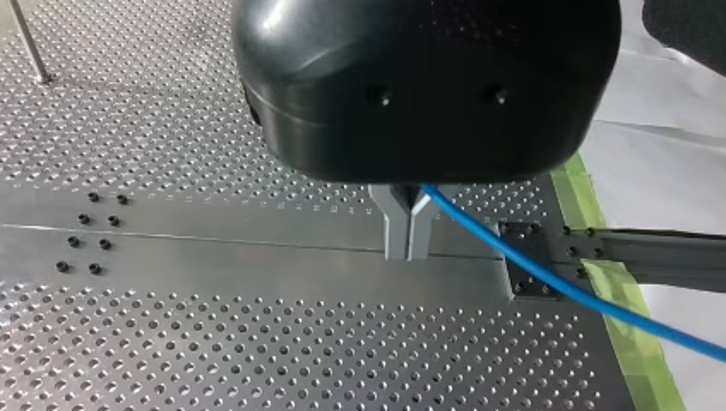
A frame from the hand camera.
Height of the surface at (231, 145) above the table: 0 cm.
